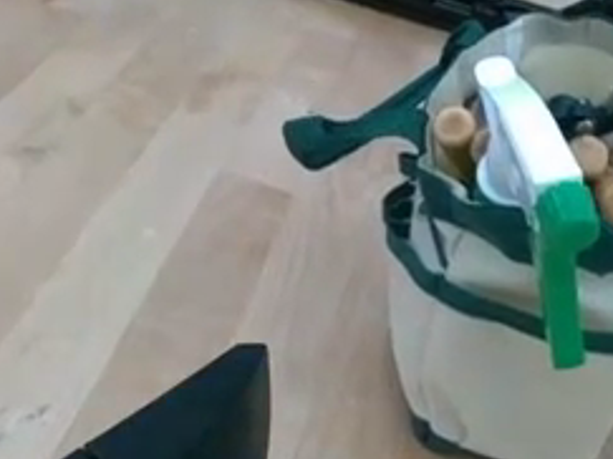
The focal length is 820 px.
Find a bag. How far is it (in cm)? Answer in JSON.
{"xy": [513, 409], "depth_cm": 32.6}
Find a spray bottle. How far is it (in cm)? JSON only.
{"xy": [528, 177], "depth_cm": 23.4}
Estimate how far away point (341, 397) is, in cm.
39.1
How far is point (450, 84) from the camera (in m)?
0.333
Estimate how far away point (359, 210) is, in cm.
50.1
